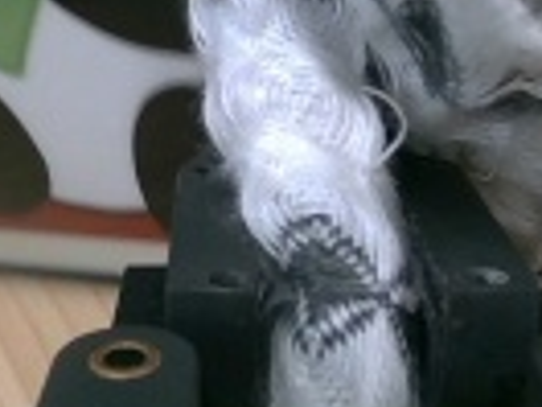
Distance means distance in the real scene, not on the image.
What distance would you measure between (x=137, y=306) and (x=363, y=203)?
0.025m

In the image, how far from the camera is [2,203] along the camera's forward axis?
0.166 m

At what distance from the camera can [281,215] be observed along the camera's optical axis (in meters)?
0.081

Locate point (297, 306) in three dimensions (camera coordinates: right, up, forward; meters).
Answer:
(0.002, -0.009, 0.079)

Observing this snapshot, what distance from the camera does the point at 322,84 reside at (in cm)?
8.4

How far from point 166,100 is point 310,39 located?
0.172 feet

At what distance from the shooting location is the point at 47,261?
7.03 inches

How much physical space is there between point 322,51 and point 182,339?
0.100 feet

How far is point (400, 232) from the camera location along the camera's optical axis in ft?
0.273

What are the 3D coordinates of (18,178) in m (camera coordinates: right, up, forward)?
(-0.046, 0.004, 0.159)

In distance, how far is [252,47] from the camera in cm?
8.5

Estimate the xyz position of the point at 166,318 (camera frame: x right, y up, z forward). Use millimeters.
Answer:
(-9, -10, 78)

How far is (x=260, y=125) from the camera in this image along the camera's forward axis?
0.084 metres

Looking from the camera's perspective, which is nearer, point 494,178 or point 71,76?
point 494,178

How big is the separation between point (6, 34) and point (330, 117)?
67 mm

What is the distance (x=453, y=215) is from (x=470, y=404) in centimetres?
1.8

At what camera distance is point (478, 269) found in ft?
0.259

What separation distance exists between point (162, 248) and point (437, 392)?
0.092 metres

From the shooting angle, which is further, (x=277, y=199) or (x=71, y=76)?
(x=71, y=76)

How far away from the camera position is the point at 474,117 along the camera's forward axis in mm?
89
